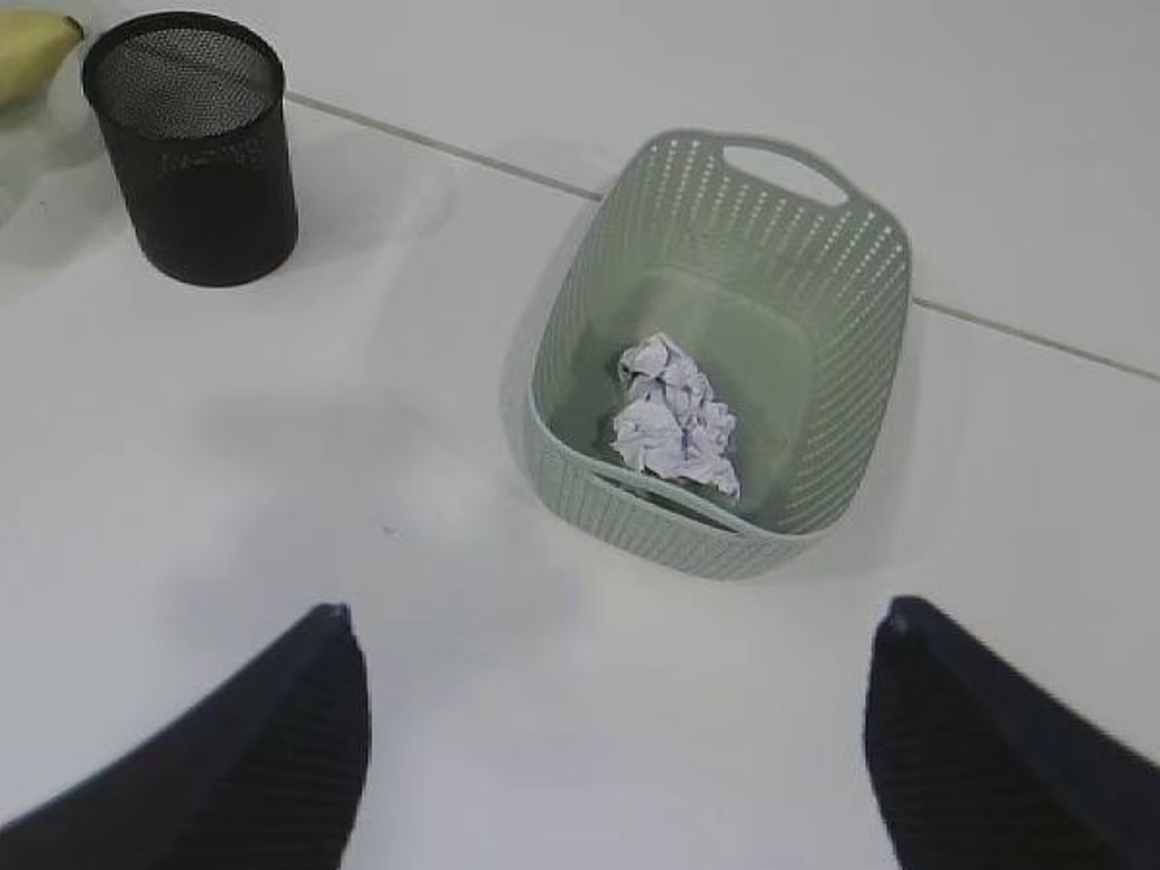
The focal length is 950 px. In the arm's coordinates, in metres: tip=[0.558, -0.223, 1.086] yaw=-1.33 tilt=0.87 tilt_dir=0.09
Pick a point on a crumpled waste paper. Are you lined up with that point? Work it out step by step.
Crumpled waste paper: at (676, 411)
Spot straight below the gripper: (474, 799)
Error right in the picture ~ 0.086 m
Error up in the picture ~ 0.171 m
Picture right, in the arm's axes = (cos(yaw), sin(yaw)) = (cos(-1.33), sin(-1.33)) = (0.238, -0.971)
Picture up, in the arm's axes = (-sin(yaw), cos(yaw)) = (0.971, 0.238)
Move = error right * picture right + error up * picture up = 0.086 * (0.238, -0.971) + 0.171 * (0.971, 0.238) = (0.187, -0.043) m
Goal = tip + move = (0.558, -0.223) + (0.187, -0.043) = (0.745, -0.266) m
Distance to move = sqrt(0.187**2 + (-0.043)**2) = 0.192 m
Lined up (within 0.02 m)? 0.192 >= 0.02, so no
